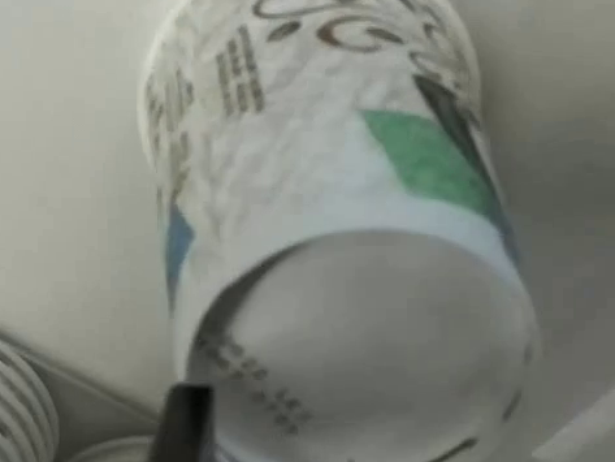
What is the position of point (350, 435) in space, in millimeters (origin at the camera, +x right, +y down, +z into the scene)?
(8, 40, 182)

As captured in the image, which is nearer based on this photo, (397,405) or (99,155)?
(397,405)

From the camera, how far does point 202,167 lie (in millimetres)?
195

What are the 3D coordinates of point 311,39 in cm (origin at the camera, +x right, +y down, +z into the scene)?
(0.1, -4.1, 21.3)

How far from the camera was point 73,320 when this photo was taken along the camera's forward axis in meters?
0.31

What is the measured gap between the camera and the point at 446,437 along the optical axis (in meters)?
0.18

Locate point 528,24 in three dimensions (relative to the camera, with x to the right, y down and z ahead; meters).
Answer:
(0.062, -0.058, 0.278)

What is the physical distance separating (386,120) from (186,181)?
0.04 meters

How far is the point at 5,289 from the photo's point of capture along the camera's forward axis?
30.5 cm

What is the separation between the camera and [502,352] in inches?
6.96

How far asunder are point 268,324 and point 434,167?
0.141ft

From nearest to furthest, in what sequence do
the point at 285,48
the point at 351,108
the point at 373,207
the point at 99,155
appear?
the point at 373,207
the point at 351,108
the point at 285,48
the point at 99,155

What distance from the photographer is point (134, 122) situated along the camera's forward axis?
28.2 centimetres

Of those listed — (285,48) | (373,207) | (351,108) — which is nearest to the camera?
(373,207)

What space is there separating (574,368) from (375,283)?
0.20m

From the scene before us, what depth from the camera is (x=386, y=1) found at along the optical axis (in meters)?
0.23

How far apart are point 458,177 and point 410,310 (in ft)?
0.09

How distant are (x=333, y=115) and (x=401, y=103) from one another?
15mm

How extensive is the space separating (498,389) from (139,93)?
5.67 inches

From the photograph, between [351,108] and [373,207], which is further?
[351,108]

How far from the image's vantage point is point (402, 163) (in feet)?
0.58

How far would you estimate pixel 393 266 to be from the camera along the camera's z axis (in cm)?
16.7
